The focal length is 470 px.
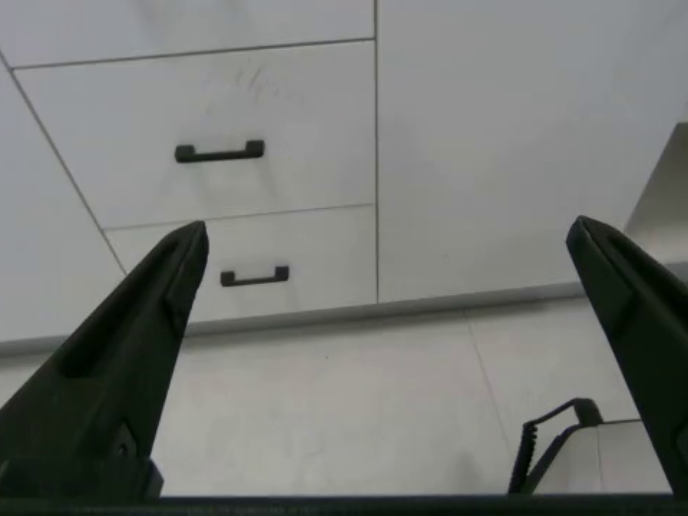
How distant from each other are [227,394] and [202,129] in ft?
1.48

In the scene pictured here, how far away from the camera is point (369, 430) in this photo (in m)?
0.73

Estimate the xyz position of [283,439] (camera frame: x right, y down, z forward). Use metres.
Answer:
(-0.094, 0.283, 0.730)

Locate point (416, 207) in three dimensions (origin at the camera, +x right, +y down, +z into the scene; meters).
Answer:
(0.101, -0.070, 0.642)

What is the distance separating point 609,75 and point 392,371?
21.23 inches

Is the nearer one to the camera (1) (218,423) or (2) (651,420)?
(2) (651,420)

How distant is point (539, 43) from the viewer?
0.50 meters

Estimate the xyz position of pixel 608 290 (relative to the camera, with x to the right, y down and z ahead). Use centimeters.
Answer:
(6.1, 0.7, 10.5)

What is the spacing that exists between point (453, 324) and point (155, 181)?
56.0cm

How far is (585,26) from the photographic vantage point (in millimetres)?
492

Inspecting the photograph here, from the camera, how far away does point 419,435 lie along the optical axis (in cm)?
72.5

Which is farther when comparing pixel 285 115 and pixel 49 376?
pixel 285 115

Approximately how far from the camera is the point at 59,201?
578 mm

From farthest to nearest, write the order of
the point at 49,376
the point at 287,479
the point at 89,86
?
the point at 287,479 → the point at 89,86 → the point at 49,376

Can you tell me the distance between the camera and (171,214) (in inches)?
23.97

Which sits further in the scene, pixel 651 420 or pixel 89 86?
pixel 89 86

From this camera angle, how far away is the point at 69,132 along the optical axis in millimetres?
520

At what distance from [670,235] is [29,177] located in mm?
992

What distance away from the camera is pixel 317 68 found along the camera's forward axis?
1.637ft

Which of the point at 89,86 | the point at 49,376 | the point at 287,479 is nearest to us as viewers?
the point at 49,376

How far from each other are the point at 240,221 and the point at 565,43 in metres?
0.44

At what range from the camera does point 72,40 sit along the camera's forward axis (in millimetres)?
458

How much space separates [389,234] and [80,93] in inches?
15.95
